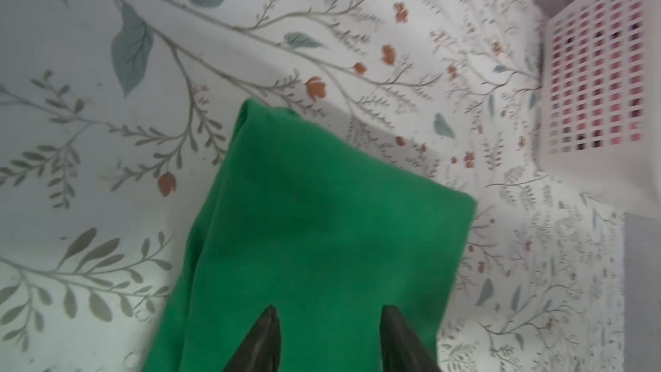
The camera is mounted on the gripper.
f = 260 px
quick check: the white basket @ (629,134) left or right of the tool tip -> right
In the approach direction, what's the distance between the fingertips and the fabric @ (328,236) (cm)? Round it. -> 5
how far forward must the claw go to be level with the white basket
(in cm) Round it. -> 16
